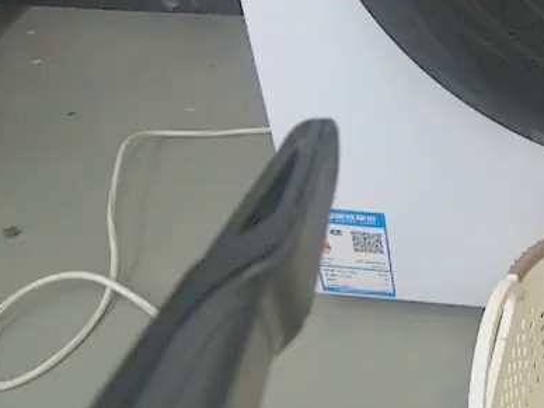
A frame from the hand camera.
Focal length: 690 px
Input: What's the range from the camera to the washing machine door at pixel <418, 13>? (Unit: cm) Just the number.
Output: 39.2
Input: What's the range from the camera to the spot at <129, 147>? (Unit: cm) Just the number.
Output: 97.2
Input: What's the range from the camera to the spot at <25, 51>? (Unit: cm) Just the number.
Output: 123.3
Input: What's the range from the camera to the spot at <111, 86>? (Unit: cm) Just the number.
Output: 110.2
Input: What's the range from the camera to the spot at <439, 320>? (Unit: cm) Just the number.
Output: 65.7
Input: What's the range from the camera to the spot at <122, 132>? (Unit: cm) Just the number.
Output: 100.7
